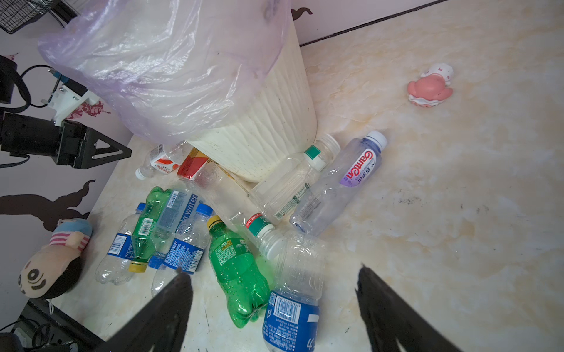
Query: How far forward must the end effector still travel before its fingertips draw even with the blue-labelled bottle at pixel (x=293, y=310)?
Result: 7.3 centimetres more.
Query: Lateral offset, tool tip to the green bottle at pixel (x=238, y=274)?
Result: From here, 5.4 centimetres left.
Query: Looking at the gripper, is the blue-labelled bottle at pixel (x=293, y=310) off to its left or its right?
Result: Hmm, right.
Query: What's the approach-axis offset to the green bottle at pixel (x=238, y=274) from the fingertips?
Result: About 12.6 centimetres, forward only.
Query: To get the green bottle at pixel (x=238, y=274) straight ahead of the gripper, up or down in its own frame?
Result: It's down in the gripper's frame.
